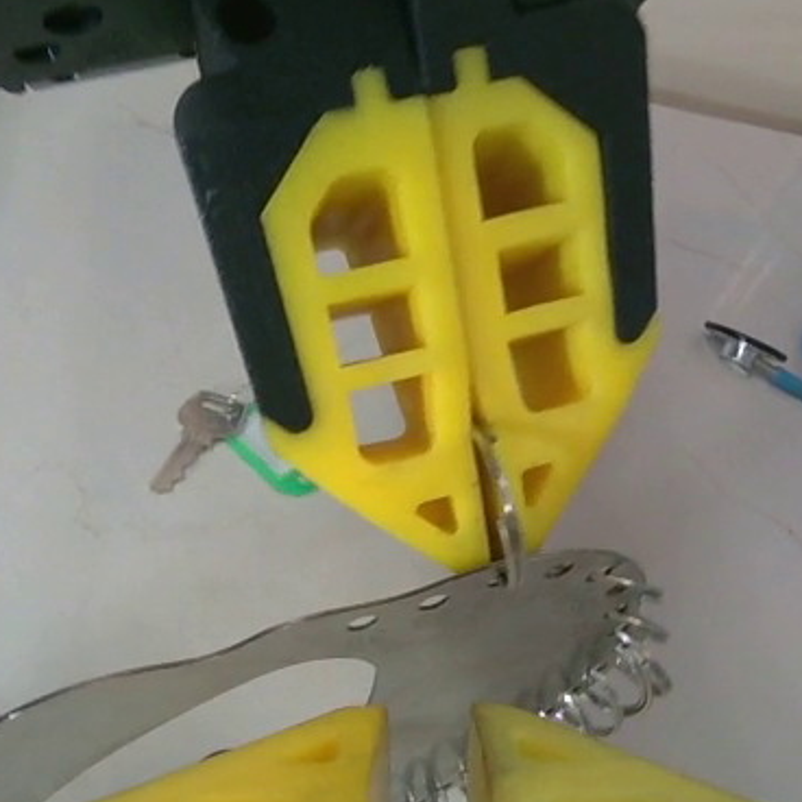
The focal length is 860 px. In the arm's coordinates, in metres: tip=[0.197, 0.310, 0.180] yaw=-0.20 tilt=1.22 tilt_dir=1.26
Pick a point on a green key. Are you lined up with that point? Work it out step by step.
Green key: at (208, 426)
Spot straight below the gripper: below the image
Error right in the image ~ -0.038 m
Error up in the image ~ 0.188 m
Image right, in the arm's axes = (cos(yaw), sin(yaw)) = (cos(-0.20), sin(-0.20)) = (0.980, -0.199)
Image up, in the arm's axes = (-sin(yaw), cos(yaw)) = (0.199, 0.980)
Move = error right * image right + error up * image up = -0.038 * (0.980, -0.199) + 0.188 * (0.199, 0.980) = (0.000, 0.192) m
Target = tip + move = (0.197, 0.310) + (0.000, 0.192) = (0.197, 0.502) m
Distance to move = sqrt(0.000**2 + 0.192**2) = 0.192 m
Lined up (within 0.02 m)? 0.192 >= 0.02, so no
